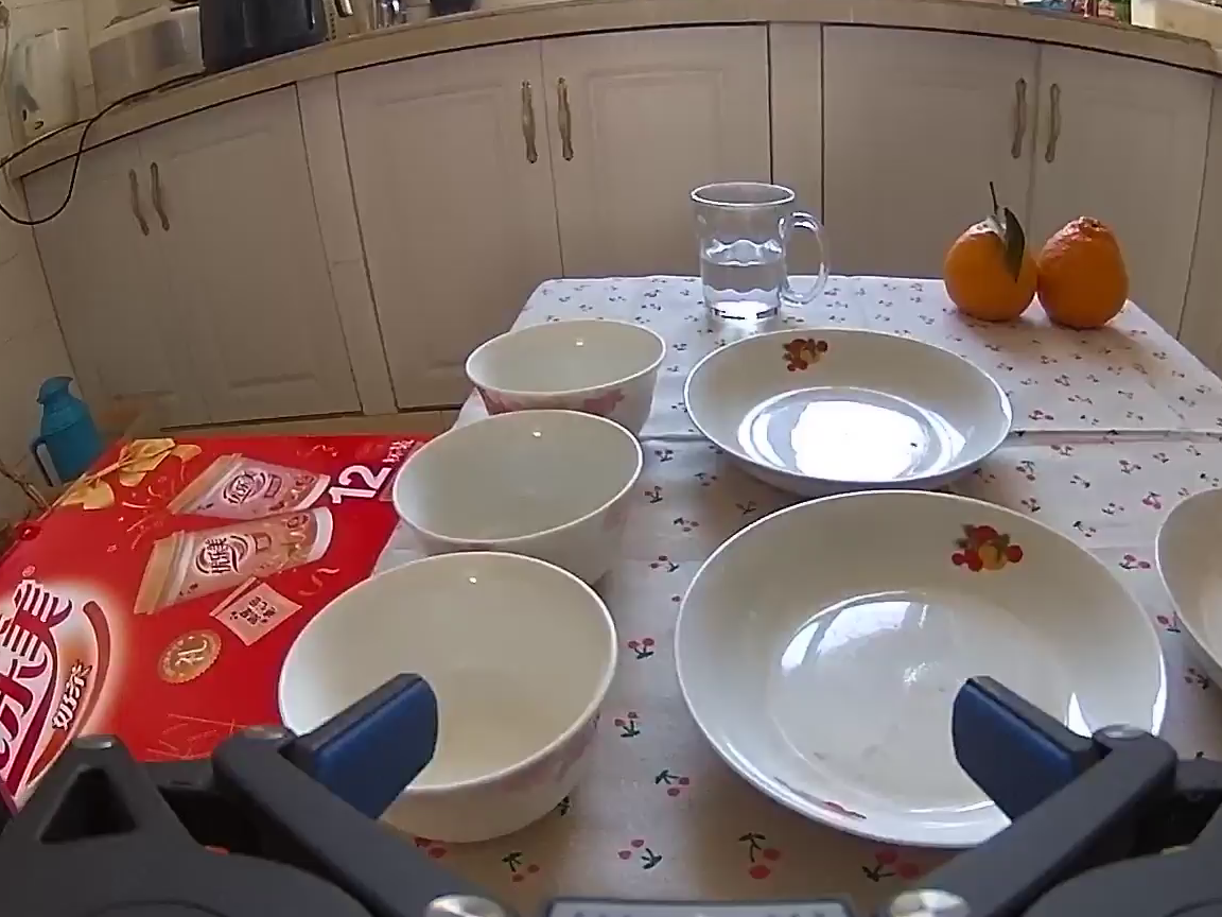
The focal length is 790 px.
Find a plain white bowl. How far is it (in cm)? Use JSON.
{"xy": [513, 642], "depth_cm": 27.7}
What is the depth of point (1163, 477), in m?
0.406
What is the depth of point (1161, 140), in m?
1.154
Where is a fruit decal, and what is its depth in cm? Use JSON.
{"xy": [984, 546], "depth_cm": 32.8}
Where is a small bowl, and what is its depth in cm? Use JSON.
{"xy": [578, 364], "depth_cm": 46.6}
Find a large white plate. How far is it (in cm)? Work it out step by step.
Pixel: (820, 412)
Opposite edges: (687, 411), (1010, 411)
Apparent span = 1010 - 687 = 323 px
Actual span ≈ 17.9 cm
Distance = focal length · actual span / apparent span = 790 · 17.9 / 323 = 43.8 cm
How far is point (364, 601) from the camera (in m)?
0.264
